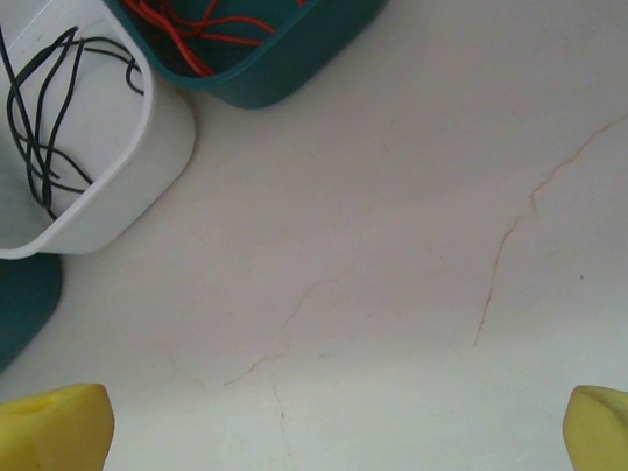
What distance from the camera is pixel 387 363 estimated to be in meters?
0.258

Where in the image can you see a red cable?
(171,25)

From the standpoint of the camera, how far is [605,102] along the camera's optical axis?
0.235m

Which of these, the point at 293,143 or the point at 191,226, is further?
the point at 191,226

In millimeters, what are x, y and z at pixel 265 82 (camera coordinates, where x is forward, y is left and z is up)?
(270, 28, 89)

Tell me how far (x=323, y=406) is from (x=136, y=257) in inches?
6.77

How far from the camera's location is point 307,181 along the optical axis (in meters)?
0.293

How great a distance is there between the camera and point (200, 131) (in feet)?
1.081

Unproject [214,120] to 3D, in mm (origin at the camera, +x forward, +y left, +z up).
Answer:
(326, 69, 80)

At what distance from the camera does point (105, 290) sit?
0.342 m

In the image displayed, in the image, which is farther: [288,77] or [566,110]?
[288,77]

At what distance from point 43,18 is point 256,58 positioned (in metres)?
0.272

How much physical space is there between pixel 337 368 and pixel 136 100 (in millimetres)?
248

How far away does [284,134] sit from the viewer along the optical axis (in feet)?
0.997

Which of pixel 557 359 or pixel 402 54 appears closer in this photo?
pixel 557 359

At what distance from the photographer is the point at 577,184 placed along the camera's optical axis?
23.4 cm

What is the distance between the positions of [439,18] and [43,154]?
0.320m

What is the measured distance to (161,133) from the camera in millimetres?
281
